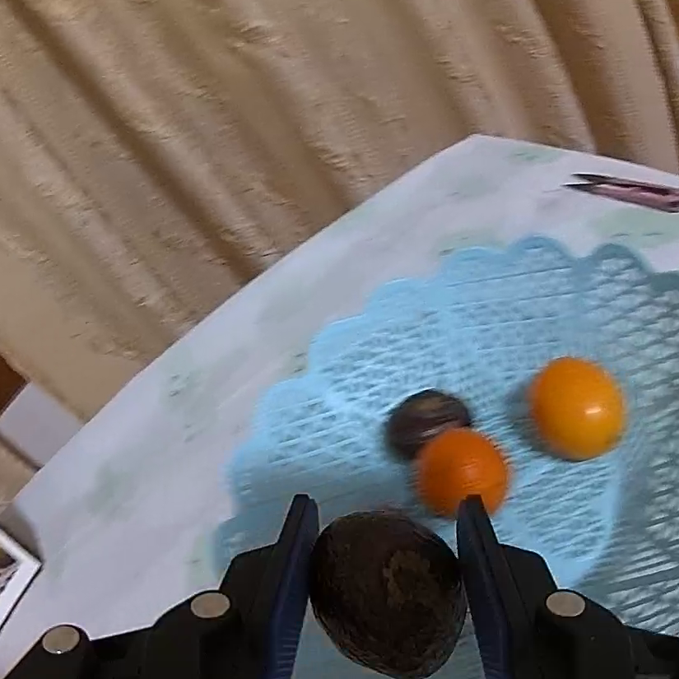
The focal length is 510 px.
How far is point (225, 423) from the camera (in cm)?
35.9
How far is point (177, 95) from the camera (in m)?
0.56
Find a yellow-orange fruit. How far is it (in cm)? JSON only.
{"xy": [578, 410], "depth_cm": 18.1}
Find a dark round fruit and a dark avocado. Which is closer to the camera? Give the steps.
Dark round fruit: pixel (425, 420), depth ≈ 22.3 cm
Dark avocado: pixel (386, 604), depth ≈ 10.1 cm
Depths: 10.1 < 22.3
Closer to the camera: dark avocado
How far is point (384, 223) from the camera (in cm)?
43.9
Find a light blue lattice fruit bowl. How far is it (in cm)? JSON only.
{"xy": [634, 339], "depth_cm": 19.2}
